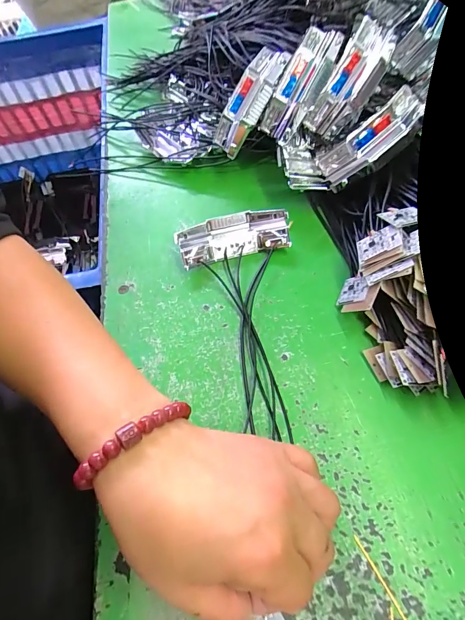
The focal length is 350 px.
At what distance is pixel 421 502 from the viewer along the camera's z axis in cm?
21.3

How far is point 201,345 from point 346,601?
0.588 ft

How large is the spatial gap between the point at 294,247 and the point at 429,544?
23.1 centimetres

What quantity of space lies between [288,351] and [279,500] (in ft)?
0.400

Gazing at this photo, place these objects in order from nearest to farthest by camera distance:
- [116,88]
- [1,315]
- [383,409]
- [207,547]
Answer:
[207,547] → [1,315] → [383,409] → [116,88]

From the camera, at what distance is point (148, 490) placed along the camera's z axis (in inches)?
6.05

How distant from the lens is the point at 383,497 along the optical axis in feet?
0.707

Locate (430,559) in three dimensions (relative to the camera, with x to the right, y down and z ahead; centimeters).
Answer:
(11.1, 14.0, 19.8)

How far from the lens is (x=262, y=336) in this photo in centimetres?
27.8

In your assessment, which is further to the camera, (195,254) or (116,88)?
(116,88)

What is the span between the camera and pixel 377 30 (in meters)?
0.294

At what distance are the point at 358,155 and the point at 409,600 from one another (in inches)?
12.06

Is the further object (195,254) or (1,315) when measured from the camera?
(195,254)

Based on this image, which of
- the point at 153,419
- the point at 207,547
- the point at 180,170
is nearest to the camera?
the point at 207,547

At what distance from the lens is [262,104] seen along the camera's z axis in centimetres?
31.9

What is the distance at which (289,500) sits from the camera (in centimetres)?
16.7

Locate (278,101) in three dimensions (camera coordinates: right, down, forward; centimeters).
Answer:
(4.0, -18.4, 31.3)

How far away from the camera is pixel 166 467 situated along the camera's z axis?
6.37 inches

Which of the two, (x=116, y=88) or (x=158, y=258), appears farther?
(x=116, y=88)

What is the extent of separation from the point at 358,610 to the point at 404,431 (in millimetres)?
103

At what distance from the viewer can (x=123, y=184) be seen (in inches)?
15.19

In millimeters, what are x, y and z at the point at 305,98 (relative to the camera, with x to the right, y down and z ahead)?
(63, -183, 307)
